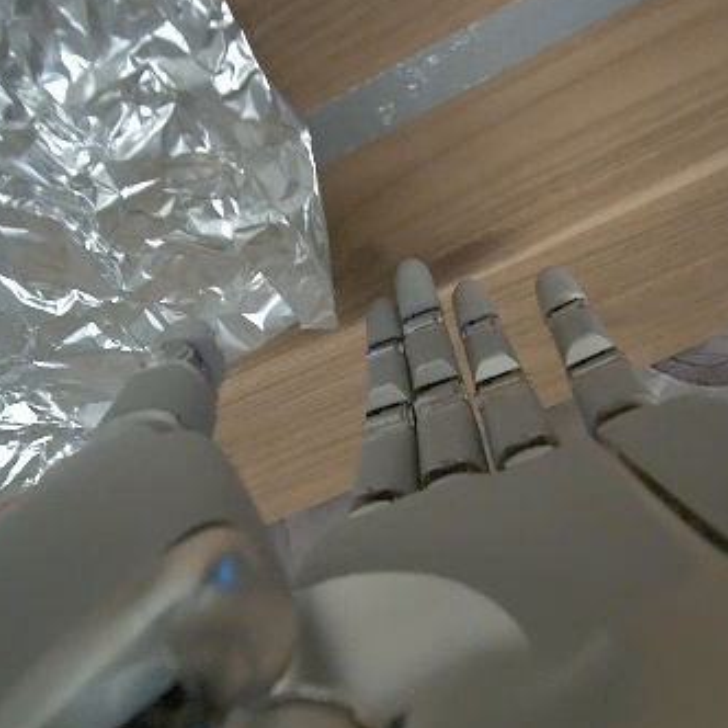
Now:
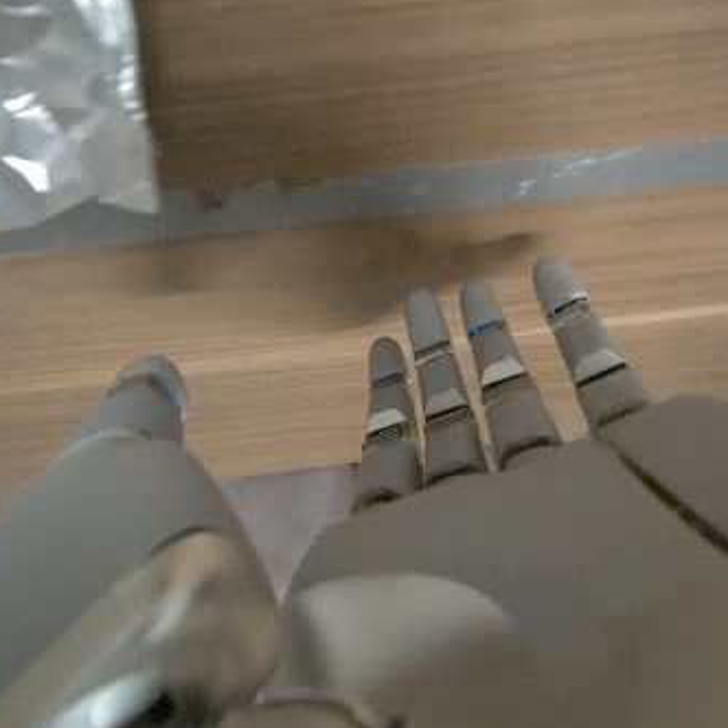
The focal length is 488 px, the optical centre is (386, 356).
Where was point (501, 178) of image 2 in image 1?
[359, 113]
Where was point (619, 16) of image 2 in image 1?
out of view
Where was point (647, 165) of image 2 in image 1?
[502, 39]
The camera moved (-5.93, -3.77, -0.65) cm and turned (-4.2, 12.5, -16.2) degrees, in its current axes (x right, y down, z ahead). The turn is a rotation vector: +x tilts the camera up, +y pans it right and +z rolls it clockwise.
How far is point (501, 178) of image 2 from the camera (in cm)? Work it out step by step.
In image 1: (359, 113)
Lens distortion: small, but non-square pixels can throw off triangulation
Depth by eye ≈ 16.3 cm
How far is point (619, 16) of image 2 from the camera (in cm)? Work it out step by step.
In image 1: out of view, so can't triangulate
Depth by eye ≈ 12.3 cm
